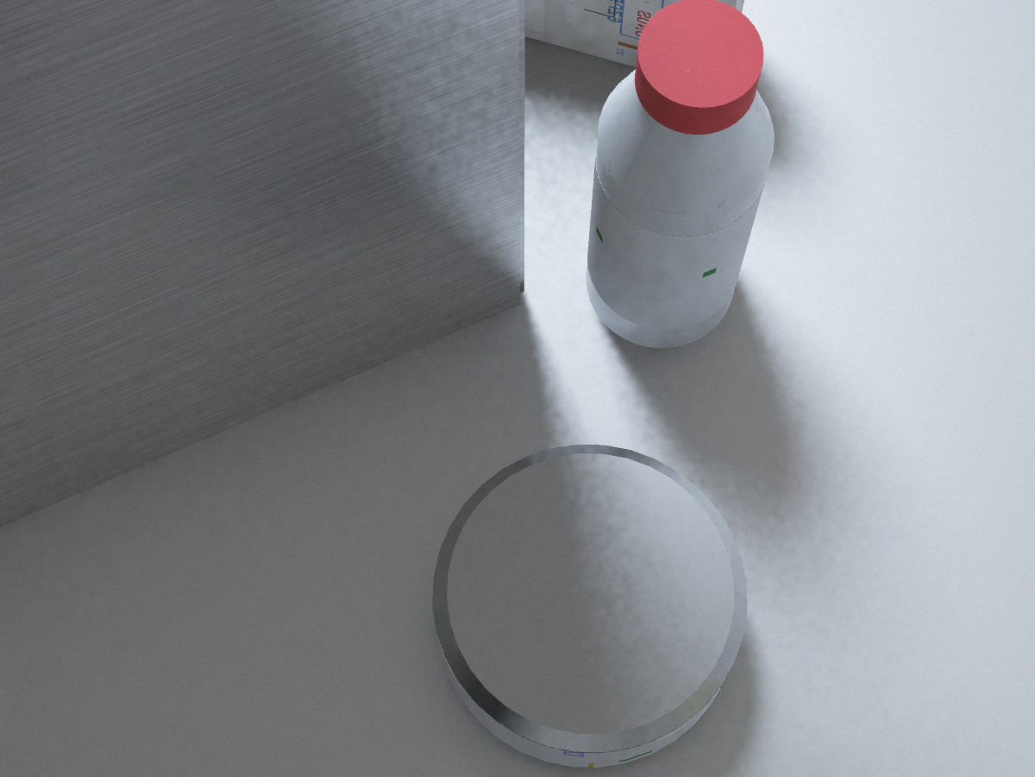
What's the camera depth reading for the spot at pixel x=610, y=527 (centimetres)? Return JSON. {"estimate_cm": 46.6}
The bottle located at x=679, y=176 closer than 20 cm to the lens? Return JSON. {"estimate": false}
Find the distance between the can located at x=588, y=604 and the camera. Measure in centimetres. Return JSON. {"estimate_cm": 45.8}
